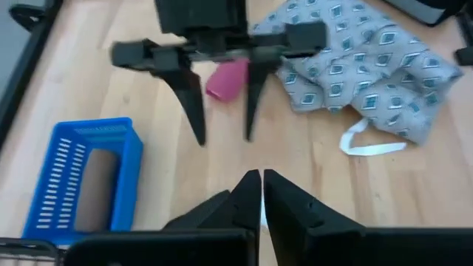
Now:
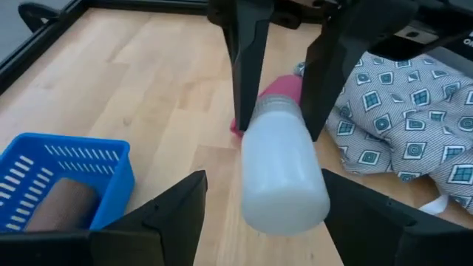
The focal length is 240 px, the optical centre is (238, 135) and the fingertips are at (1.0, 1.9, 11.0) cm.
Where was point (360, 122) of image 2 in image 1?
[300, 71]
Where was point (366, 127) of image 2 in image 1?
[304, 75]
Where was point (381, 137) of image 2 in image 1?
[315, 81]
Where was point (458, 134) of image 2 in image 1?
[371, 71]
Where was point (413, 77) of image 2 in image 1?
[342, 26]
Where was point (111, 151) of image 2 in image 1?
[120, 125]
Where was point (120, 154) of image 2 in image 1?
[127, 126]
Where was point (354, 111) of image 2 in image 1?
[295, 63]
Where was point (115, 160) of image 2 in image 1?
[124, 131]
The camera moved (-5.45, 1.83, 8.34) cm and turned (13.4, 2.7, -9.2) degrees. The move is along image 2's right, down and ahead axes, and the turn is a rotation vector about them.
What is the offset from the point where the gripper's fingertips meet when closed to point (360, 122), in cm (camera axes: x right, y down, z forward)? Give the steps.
Same point in image 1: (300, 71)
Lens distortion: small
Corrected for the turn = (300, 71) rotated by (-13.4, -2.7, 9.2) degrees = (291, 138)
Parallax in x = 291 − 360 = -69 px
Pixels from centre = 291 − 238 = 53 px
Depth = (focal length × move right − pixels from centre × move ahead) ÷ parallax = (240 × (-5.45) − 53 × 8.34) ÷ (-69) = (-1308 − 442.02) ÷ (-69) = -1750.02 ÷ (-69) = 25.4 cm
Right of the camera = (x − centre x) × depth ÷ focal length = (360 − 238) × 25.4 ÷ 240 = 12.9 cm
Down from the camera = (y − centre y) × depth ÷ focal length = (122 − 135) × 25.4 ÷ 240 = -1.4 cm
Offset = (right, down, depth) − fingertips = (12.9, -1.4, 25.4) − (1.0, 1.9, 11.0) = (11.9, -3.3, 14.4) cm
If I closed now, would that point be between the fingertips? no
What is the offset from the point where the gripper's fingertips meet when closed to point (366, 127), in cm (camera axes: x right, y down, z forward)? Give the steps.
Same point in image 1: (304, 75)
Lens distortion: small
Corrected for the turn = (304, 75) rotated by (-13.4, -2.7, 9.2) degrees = (294, 142)
Parallax in x = 294 − 366 = -72 px
Pixels from centre = 294 − 238 = 56 px
Depth = (focal length × move right − pixels from centre × move ahead) ÷ parallax = (240 × (-5.45) − 56 × 8.34) ÷ (-72) = (-1308 − 467.04) ÷ (-72) = -1775.04 ÷ (-72) = 24.7 cm
Right of the camera = (x − centre x) × depth ÷ focal length = (366 − 238) × 24.7 ÷ 240 = 13.2 cm
Down from the camera = (y − centre y) × depth ÷ focal length = (127 − 135) × 24.7 ÷ 240 = -0.8 cm
Offset = (right, down, depth) − fingertips = (13.2, -0.8, 24.7) − (1.0, 1.9, 11.0) = (12.2, -2.7, 13.7) cm
If I closed now, would that point be between the fingertips? no
